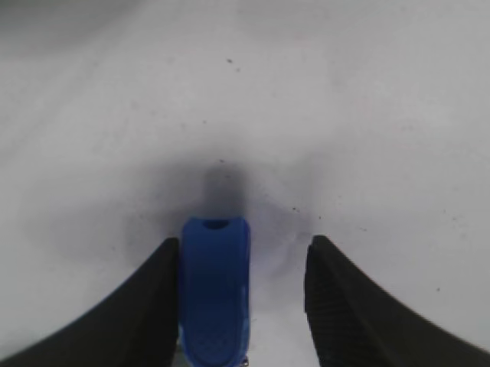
1. Figure out the distance from the fingertips to the blue pencil sharpener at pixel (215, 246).
About 2.1 centimetres from the blue pencil sharpener.
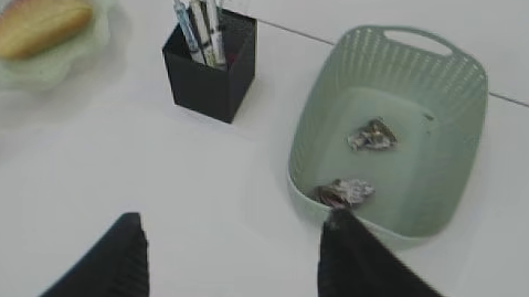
2. Figure out the distance from the fingertips to the pen holder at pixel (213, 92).
About 43.5 centimetres from the pen holder.
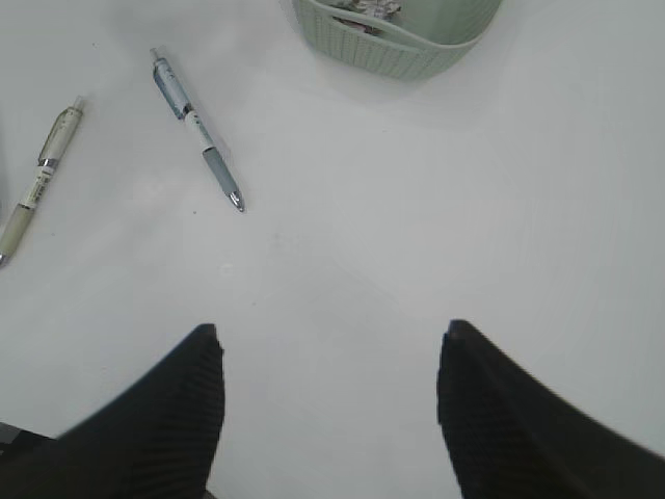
3. Figure out the distance from the fingertips to the light-blue pen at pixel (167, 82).
About 34.9 centimetres from the light-blue pen.
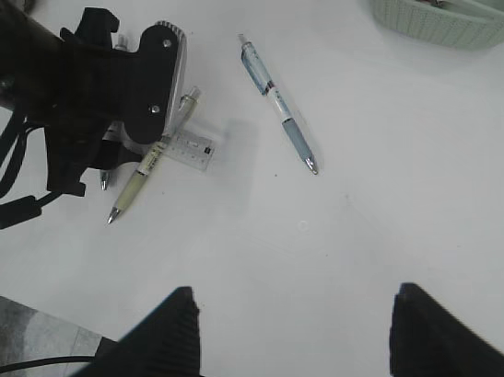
4. Figure out the distance from the fingertips to the light-blue pen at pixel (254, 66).
About 33.8 centimetres from the light-blue pen.
